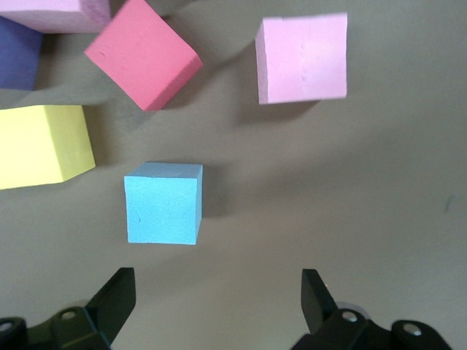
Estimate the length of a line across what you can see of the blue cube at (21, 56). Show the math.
Physical size ≈ 5.3 cm
Opposite edges: (21, 25), (21, 89)
Apparent size = 89 − 25 = 64 px
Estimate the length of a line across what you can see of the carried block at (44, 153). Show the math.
Physical size ≈ 6.1 cm
Opposite edges: (39, 106), (48, 183)
Apparent size = √((48 − 39)² + (183 − 106)²) = 78 px
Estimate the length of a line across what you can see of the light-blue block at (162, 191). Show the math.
Physical size ≈ 7.5 cm
Opposite edges: (162, 242), (163, 163)
Apparent size = √((163 − 162)² + (242 − 163)²) = 79 px
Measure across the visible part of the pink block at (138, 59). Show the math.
Physical size ≈ 5.7 cm
Opposite edges: (116, 83), (170, 28)
Apparent size = √((170 − 116)² + (83 − 28)²) = 77 px
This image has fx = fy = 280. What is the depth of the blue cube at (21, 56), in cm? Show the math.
Distance = focal length × physical size ÷ apparent size = 280 × 5.3 ÷ 64 = 23.2 cm
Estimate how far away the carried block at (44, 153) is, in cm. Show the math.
Distance = focal length × physical size ÷ apparent size = 280 × 6.1 ÷ 78 = 21.9 cm
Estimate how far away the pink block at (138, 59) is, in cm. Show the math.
Distance = focal length × physical size ÷ apparent size = 280 × 5.7 ÷ 77 = 20.7 cm
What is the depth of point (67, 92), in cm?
26.8
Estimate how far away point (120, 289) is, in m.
0.13
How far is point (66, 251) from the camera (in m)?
0.31
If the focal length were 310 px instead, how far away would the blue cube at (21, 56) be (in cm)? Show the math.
Distance = focal length × physical size ÷ apparent size = 310 × 5.3 ÷ 64 = 25.7 cm
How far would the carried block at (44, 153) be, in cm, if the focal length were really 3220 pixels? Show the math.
Distance = focal length × physical size ÷ apparent size = 3220 × 6.1 ÷ 78 = 251.8 cm
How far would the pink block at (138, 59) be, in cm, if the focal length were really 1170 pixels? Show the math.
Distance = focal length × physical size ÷ apparent size = 1170 × 5.7 ÷ 77 = 86.6 cm
